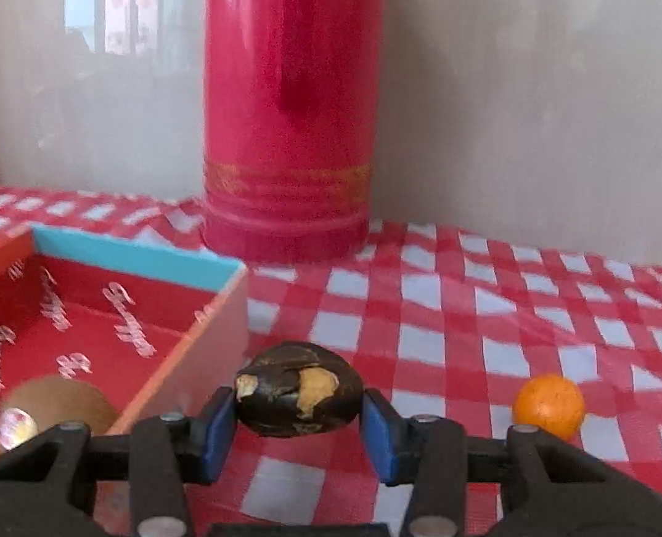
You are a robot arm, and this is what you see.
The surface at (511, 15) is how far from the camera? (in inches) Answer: 14.8 in
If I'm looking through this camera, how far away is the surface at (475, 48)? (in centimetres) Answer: 39.9 cm
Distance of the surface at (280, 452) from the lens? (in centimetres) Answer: 20.2 cm
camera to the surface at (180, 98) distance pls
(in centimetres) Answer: 46.9 cm
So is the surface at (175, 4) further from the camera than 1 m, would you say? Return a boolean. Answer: false
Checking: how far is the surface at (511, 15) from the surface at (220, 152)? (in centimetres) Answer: 31.0 cm
